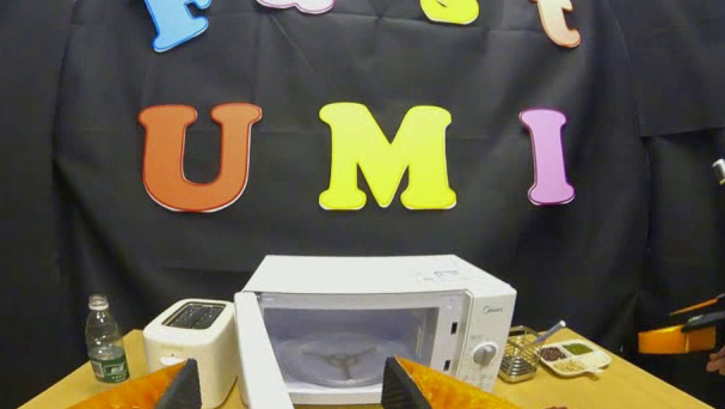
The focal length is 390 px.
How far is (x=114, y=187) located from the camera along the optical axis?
75.9cm

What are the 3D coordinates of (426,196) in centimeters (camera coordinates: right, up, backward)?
(15.8, 2.1, -92.1)

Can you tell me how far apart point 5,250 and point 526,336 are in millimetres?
1119

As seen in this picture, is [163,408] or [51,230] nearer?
[163,408]

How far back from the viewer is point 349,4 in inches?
35.61

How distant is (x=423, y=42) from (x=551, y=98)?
402mm

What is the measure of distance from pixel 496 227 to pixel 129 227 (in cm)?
89.2

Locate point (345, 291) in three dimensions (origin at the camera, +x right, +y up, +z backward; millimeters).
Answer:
(-20, -133, -504)

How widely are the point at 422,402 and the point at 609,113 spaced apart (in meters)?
1.190

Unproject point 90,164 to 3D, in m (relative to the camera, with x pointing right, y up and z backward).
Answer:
(-0.638, 0.107, -0.731)

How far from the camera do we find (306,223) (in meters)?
0.875

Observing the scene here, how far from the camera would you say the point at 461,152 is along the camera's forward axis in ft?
3.100

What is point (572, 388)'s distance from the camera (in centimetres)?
55.7

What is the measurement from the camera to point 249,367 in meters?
0.279

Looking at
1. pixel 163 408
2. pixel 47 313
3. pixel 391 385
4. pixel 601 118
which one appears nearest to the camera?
pixel 163 408

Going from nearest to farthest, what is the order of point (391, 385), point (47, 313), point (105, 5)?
point (391, 385) < point (47, 313) < point (105, 5)

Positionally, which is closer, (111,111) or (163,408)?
(163,408)

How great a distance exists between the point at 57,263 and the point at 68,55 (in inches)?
24.15

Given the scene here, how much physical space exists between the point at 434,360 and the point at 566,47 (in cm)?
106.2

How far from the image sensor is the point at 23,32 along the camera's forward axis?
54.4 centimetres

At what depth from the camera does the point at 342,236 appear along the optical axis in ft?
2.920

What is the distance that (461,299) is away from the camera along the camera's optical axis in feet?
1.710
